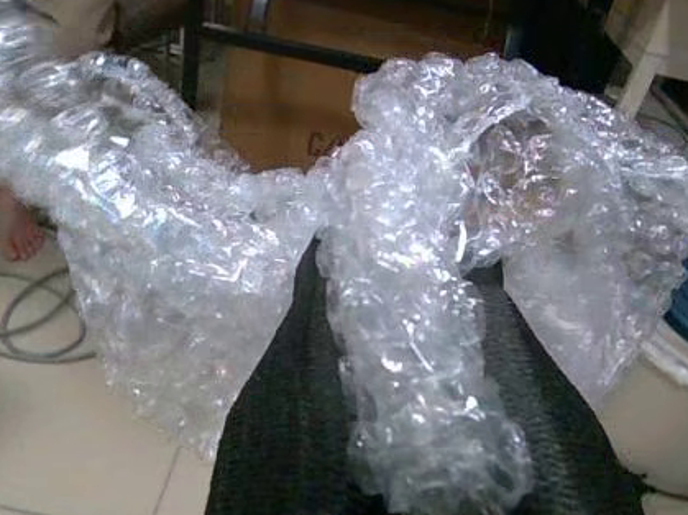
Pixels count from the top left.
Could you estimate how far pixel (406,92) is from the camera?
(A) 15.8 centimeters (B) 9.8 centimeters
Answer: B
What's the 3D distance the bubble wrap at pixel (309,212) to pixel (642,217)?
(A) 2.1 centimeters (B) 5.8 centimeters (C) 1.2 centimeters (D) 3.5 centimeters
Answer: B
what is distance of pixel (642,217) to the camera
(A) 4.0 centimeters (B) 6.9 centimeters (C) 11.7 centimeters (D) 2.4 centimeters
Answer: C
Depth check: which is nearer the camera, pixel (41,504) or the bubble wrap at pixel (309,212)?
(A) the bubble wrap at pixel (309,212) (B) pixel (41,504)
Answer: A
